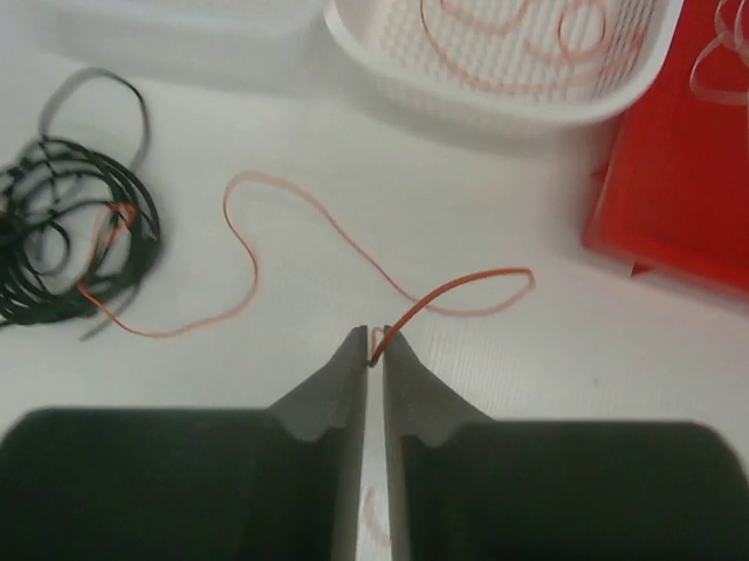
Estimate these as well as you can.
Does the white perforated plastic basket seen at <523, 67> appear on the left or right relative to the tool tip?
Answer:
right
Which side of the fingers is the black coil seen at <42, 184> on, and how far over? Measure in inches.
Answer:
left: 11.0 inches
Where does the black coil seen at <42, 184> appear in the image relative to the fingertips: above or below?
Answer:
above
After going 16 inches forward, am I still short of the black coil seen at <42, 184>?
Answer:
no
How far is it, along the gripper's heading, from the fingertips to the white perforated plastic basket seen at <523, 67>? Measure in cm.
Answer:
30.8 centimeters
